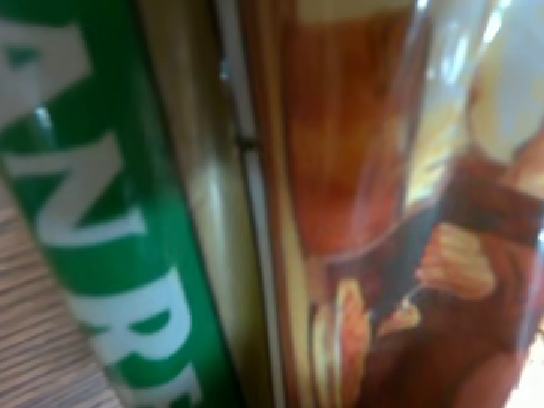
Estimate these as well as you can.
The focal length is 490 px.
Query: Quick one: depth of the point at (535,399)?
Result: 21 centimetres.
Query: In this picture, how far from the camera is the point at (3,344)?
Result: 19 centimetres.
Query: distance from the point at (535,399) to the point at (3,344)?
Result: 22 centimetres.
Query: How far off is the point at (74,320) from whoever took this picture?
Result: 20 centimetres.
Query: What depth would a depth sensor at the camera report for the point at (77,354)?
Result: 20 centimetres.
